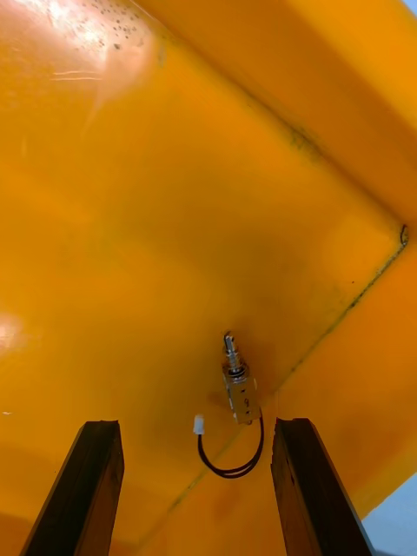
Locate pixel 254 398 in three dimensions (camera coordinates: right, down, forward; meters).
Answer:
(0.028, 0.066, 0.174)

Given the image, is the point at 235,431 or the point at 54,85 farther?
the point at 235,431

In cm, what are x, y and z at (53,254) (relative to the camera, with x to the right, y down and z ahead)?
(-6.4, -0.6, 14.8)

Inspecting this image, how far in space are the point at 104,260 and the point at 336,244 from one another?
0.11 meters

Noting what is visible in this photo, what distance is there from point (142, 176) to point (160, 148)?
13mm

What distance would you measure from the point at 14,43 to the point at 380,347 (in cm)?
19.2

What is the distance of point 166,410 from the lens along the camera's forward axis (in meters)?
0.19

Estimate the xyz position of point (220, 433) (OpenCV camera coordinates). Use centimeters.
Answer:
(1.2, 9.8, 20.3)

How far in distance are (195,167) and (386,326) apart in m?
0.12

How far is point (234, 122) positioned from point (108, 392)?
14.6 cm

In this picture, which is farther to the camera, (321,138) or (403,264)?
(403,264)

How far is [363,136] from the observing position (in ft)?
0.39

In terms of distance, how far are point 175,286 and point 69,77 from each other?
0.310 ft

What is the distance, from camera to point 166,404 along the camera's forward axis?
18.8 cm

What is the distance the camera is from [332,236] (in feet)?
0.54

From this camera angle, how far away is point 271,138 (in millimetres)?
143

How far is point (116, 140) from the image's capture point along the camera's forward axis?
0.442 feet

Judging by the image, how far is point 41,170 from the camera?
0.442 feet

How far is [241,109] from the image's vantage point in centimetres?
13.6

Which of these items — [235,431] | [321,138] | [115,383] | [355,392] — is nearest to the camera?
[321,138]

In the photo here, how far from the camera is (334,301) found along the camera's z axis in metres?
0.18

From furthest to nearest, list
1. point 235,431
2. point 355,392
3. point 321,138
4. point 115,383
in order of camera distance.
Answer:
point 235,431, point 115,383, point 355,392, point 321,138

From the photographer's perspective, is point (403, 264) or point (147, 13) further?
point (403, 264)
